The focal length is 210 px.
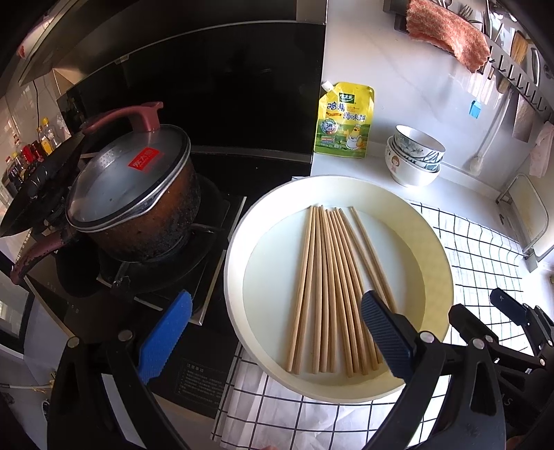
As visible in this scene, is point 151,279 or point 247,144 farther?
point 247,144

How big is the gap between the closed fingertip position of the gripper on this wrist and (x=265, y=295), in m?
0.126

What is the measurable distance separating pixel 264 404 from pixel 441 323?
232 mm

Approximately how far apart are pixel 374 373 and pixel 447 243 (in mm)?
294

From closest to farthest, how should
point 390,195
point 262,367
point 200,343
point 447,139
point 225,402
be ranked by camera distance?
1. point 262,367
2. point 225,402
3. point 200,343
4. point 390,195
5. point 447,139

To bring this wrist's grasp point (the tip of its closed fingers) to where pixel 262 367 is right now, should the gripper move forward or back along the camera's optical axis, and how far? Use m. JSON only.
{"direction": "forward", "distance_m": 0.025}

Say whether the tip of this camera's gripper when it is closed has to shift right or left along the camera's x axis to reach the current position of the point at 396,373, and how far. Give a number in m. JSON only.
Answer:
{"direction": "right", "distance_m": 0.048}

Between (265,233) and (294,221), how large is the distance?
4.8 cm

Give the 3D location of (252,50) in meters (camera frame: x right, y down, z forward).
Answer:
(-0.041, -0.310, 0.262)

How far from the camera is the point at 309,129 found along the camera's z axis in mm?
382

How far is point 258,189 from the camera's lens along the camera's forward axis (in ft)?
1.259

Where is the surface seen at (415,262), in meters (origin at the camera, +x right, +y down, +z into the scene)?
(0.213, 0.047, 0.272)

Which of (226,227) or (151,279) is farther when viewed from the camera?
(226,227)

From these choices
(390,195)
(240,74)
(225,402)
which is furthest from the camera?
(240,74)

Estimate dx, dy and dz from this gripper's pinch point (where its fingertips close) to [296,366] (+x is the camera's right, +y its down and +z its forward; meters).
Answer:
(0.022, 0.111, 0.067)

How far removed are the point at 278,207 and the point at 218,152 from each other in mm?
260

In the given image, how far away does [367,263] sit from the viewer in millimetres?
270

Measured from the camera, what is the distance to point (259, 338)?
0.219 m

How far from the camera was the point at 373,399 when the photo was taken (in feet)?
0.435

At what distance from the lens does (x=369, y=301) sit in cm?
9.6

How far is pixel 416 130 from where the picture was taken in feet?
1.162

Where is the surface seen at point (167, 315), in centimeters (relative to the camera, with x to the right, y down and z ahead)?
(-4.7, 3.6, 7.8)

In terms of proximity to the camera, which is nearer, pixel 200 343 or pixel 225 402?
pixel 225 402

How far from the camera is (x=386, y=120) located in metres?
0.387

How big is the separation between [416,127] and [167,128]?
50.6 centimetres

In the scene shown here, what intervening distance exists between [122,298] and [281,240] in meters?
0.265

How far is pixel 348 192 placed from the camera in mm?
307
